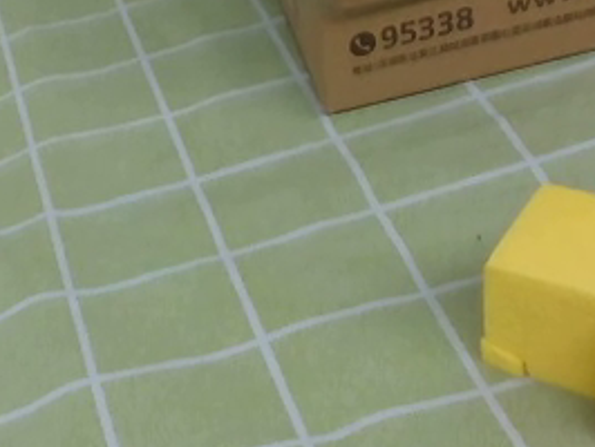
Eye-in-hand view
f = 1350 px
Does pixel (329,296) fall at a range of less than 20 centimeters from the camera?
Nope.
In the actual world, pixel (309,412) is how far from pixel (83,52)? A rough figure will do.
Just about 21 centimeters.
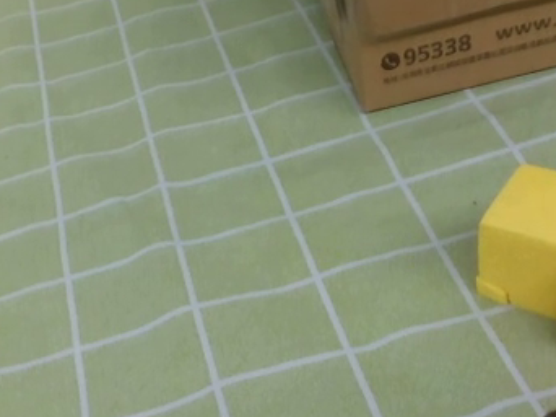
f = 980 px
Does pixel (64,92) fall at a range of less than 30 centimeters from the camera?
Nope.
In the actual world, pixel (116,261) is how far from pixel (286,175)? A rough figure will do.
Just about 8 centimeters.
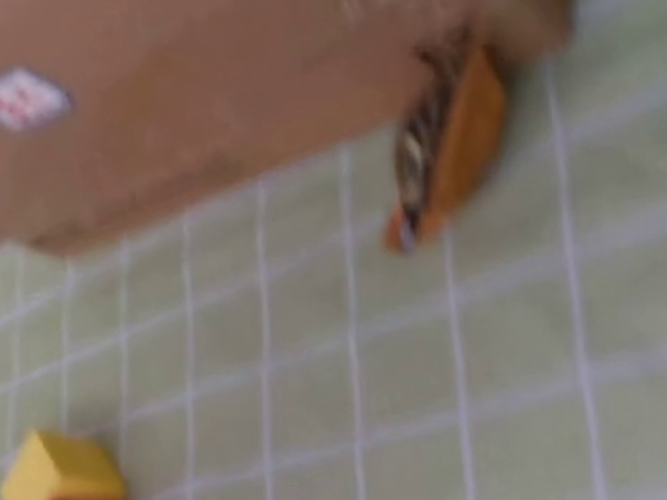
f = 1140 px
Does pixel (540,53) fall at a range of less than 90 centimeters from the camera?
Yep.
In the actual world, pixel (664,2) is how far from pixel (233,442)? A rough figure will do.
Just about 22 centimeters.
